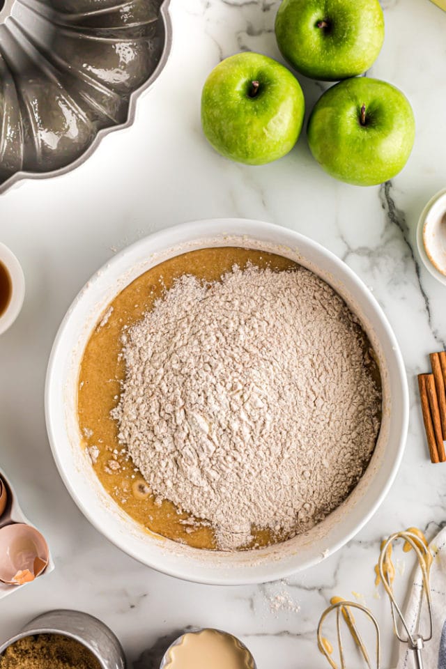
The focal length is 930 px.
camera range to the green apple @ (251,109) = 25 inches.
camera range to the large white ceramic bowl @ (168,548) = 27 inches.
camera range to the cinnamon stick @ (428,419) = 28 inches.
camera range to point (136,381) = 27 inches.
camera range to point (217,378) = 26 inches.
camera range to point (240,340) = 26 inches.
